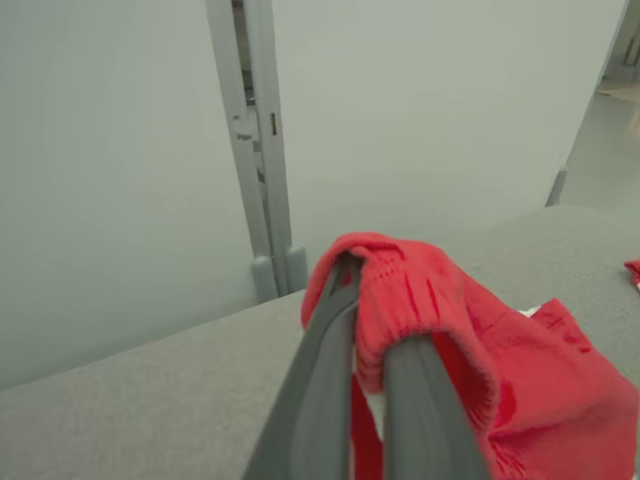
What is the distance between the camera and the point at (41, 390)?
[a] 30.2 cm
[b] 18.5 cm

[a] 30.2 cm

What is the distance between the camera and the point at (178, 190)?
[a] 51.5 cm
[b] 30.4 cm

[a] 51.5 cm

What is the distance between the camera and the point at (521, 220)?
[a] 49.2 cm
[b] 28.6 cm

[a] 49.2 cm

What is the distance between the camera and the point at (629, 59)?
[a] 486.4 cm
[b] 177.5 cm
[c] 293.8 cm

[c] 293.8 cm

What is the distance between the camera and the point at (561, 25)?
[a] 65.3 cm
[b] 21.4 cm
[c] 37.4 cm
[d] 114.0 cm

[a] 65.3 cm

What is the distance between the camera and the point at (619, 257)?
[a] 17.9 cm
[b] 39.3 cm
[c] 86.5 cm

[b] 39.3 cm

